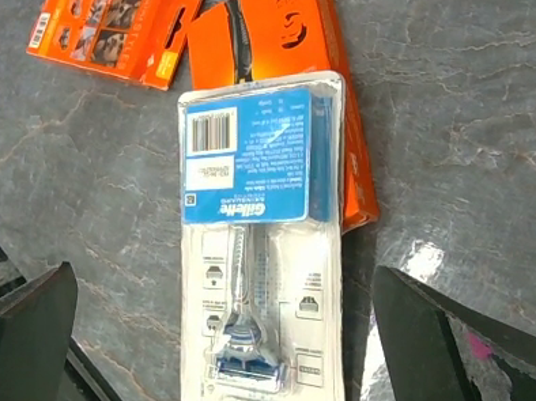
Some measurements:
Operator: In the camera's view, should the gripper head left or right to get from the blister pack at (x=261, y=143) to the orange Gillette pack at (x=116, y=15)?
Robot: left
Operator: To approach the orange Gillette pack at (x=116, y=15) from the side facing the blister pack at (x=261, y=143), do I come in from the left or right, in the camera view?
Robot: right
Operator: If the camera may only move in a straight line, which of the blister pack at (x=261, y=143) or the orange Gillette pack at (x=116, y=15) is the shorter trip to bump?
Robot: the blister pack
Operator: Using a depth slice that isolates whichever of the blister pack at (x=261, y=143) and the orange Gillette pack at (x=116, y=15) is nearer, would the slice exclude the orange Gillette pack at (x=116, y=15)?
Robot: yes
